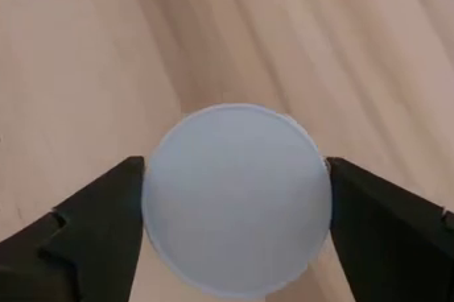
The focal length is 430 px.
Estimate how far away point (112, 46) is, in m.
0.23
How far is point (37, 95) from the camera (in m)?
0.22
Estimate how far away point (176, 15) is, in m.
0.23
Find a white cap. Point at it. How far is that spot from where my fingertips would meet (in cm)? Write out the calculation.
Where the fingertips would meet: pixel (241, 174), depth ≈ 10.9 cm
White cap: pixel (235, 181), depth ≈ 10.1 cm
Ahead = object depth − fingertip depth = 10.1 − 10.9 = -0.8 cm
Right of the fingertips ≈ -0.2 cm
Down from the fingertips ≈ 0.0 cm
Distance = √(ahead² + right² + down²) = √((-0.8)² + (-0.2)² + 0.0²) = 0.8 cm
